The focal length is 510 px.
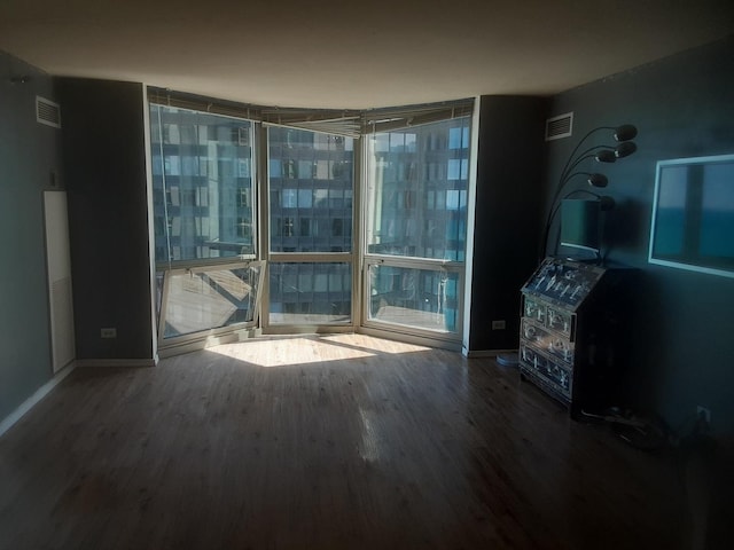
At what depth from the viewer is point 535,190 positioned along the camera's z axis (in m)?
4.93

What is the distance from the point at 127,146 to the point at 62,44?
121cm

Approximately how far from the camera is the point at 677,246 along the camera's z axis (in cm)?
317

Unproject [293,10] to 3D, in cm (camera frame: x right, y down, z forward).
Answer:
(-37, -132, 257)

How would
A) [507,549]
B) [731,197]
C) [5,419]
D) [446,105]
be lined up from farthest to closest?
[446,105], [5,419], [731,197], [507,549]

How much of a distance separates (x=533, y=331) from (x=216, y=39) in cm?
312

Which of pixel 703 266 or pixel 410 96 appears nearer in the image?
pixel 703 266

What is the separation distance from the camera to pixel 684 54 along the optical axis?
10.4ft

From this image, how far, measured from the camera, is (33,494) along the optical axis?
262 cm

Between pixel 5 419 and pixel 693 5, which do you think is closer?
pixel 693 5

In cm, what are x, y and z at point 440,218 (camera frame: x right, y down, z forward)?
(76, -58, 529)

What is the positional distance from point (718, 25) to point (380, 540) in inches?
123

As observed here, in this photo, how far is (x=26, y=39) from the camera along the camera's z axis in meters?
3.08

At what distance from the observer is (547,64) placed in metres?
3.58

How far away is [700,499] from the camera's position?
9.11 feet

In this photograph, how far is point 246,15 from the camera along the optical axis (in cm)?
265

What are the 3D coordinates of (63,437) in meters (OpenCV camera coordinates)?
(-1.91, 1.02, 3.24)

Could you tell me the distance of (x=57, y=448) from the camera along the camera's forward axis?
309cm

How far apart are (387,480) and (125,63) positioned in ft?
10.9

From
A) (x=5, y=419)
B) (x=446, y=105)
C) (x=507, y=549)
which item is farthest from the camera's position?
(x=446, y=105)

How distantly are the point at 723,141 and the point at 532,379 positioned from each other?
2.19 meters

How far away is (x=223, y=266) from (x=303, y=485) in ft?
9.82

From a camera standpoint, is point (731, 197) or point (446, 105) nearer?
point (731, 197)
